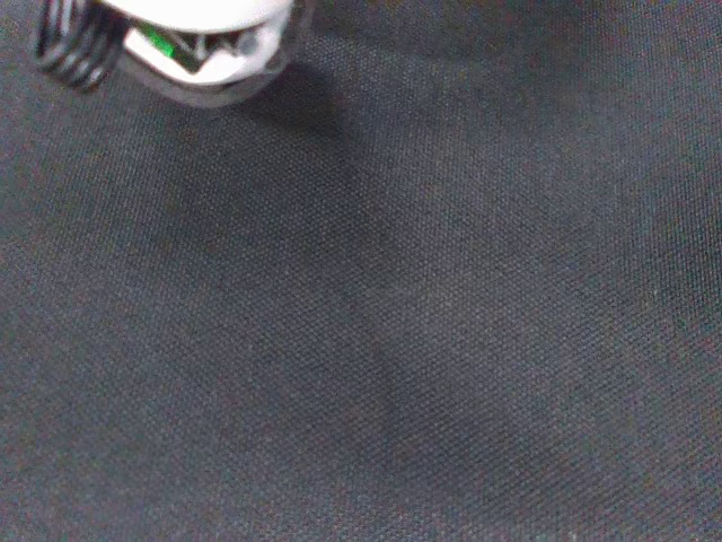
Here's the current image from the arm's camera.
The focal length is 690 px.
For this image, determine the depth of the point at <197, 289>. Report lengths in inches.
About 4.4 inches from the camera.

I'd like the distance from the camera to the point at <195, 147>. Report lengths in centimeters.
I'd estimate 12.1 centimeters.

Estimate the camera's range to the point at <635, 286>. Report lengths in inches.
It's 4.4 inches away.

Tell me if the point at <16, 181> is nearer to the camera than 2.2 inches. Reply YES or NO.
NO.

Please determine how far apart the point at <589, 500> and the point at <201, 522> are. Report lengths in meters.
Just about 0.055 meters.

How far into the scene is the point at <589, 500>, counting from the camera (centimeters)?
It's roughly 9.9 centimeters from the lens.

